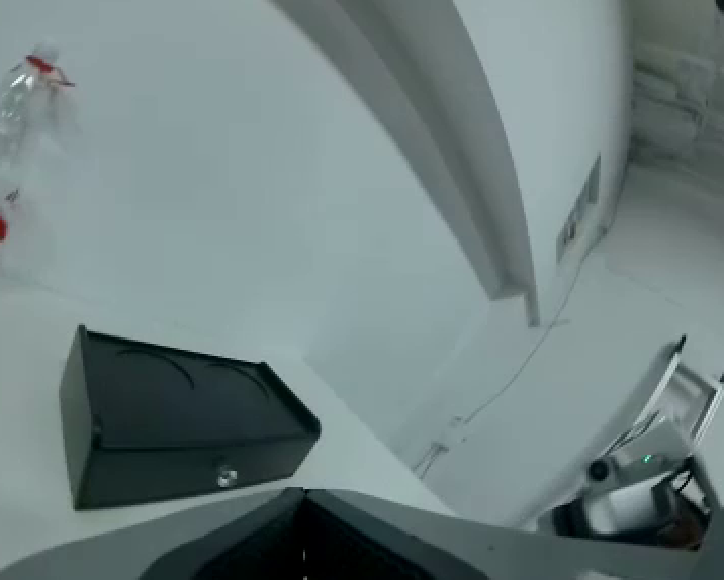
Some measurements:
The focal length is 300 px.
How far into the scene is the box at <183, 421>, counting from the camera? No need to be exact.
20 cm

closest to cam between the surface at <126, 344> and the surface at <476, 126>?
the surface at <126, 344>

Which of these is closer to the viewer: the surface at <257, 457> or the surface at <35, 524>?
the surface at <35, 524>

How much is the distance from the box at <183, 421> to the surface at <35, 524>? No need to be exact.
13 cm

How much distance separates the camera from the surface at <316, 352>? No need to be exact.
80 cm

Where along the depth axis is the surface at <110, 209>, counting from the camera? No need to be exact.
35 cm

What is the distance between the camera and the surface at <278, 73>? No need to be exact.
44 cm

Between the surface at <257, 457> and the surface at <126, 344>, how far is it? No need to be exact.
17 cm

